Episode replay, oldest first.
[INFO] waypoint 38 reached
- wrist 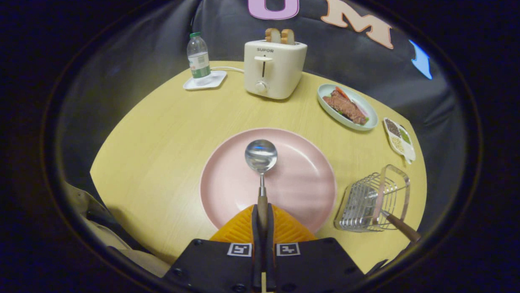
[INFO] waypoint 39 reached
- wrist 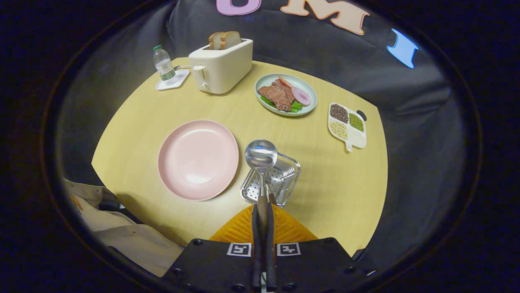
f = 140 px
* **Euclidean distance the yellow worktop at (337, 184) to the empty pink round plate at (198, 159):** 0.38 m.
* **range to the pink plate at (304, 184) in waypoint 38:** 0.22 m.
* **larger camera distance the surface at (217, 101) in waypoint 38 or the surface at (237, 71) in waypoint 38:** The surface at (237, 71) in waypoint 38.
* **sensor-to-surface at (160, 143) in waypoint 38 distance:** 0.26 m.
